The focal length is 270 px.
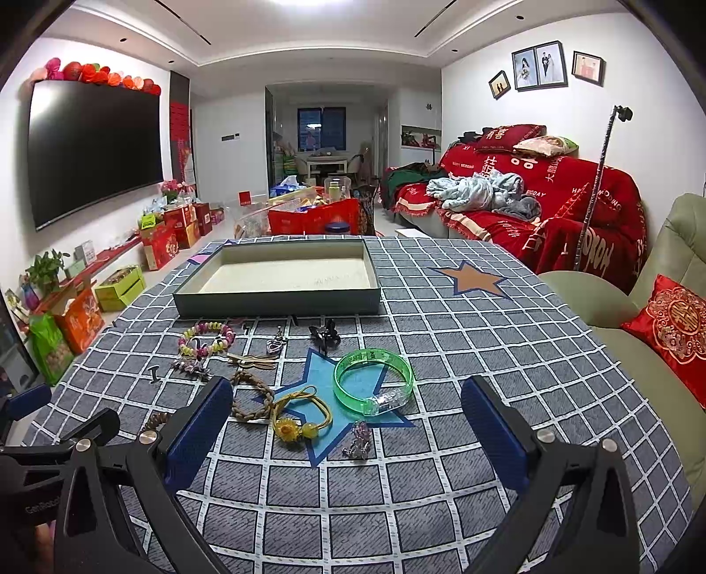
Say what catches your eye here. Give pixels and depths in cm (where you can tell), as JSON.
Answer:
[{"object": "tray", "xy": [277, 282], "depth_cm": 42.8}, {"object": "ceiling", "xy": [308, 26]}]

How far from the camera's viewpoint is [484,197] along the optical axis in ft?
4.651

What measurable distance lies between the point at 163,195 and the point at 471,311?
3431 millimetres

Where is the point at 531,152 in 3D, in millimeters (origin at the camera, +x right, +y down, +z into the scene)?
(1315, -1052, 1366)

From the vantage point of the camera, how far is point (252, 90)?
350.7 cm

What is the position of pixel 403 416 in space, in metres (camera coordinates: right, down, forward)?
(0.049, 0.098, 0.214)

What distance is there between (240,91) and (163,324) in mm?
5166

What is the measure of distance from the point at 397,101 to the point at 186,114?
355.2cm

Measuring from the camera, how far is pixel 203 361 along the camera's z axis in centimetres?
26.8

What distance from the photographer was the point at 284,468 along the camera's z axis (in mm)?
171

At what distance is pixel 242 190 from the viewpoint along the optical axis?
442.0cm

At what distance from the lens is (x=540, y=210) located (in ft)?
4.351

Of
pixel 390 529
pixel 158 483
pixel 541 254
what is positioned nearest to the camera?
pixel 158 483

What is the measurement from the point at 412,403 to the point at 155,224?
9.453ft

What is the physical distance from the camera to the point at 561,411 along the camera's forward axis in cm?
19.2

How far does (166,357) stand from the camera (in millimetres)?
268

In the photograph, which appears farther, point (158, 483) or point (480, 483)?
point (480, 483)

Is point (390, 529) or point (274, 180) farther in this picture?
point (274, 180)
